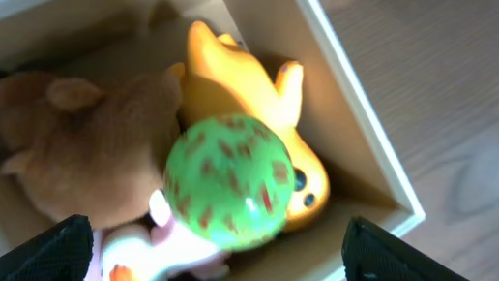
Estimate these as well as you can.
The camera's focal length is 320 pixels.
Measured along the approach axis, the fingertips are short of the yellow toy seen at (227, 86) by 4.2 inches.
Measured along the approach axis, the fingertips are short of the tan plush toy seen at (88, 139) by 2.6 inches.
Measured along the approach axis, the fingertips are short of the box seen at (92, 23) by 5.1 inches.
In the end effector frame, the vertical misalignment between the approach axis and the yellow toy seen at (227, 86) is 0.3 inches up.
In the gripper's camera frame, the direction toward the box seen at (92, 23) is up.
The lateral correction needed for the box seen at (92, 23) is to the left.
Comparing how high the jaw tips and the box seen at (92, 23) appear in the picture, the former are lower.
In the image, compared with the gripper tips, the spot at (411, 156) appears higher.
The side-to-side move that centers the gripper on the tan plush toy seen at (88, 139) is 2.4 inches to the left.
